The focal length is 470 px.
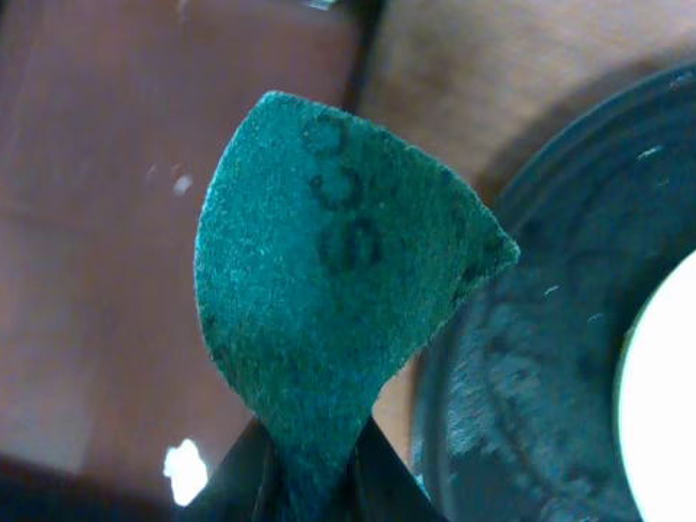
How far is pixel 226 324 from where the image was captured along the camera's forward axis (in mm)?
78

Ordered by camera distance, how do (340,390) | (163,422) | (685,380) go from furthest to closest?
(685,380) > (163,422) > (340,390)

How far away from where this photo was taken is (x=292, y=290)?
3.00 inches

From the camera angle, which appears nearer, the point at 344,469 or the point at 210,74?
the point at 344,469

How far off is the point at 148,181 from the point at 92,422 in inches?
4.48

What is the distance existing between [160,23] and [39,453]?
20.9 centimetres

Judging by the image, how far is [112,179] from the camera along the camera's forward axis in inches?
8.38

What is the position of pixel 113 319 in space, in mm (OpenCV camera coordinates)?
(-108, 27, 209)

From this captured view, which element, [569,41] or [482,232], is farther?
[569,41]

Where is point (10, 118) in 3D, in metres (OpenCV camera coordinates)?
(-0.160, -0.068, 0.210)

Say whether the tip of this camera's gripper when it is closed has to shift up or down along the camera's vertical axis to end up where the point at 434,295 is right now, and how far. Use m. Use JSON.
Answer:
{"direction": "up", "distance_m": 0.028}

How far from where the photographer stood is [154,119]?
0.709ft

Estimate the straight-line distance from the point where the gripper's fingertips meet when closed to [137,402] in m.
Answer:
0.15

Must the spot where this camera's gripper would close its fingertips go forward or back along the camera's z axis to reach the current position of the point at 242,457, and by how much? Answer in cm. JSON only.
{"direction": "back", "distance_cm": 2.6}

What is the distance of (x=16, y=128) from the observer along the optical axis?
210 mm

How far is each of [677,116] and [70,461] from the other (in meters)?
0.32

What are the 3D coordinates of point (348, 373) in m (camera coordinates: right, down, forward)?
(0.000, 0.018, 0.075)

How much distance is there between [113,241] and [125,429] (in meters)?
0.09

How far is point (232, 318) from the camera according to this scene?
7.7cm

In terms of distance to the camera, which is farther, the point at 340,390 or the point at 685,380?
the point at 685,380

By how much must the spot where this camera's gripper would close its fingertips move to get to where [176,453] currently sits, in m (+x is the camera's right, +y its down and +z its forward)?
(-0.070, 0.053, 0.112)

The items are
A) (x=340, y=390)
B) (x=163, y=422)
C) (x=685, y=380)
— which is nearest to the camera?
(x=340, y=390)

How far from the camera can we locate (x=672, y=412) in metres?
0.23

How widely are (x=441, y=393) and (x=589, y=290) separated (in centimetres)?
8.4

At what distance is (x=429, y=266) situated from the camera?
8.1cm

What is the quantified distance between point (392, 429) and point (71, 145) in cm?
20.0

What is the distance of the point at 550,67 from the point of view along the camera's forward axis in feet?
0.77
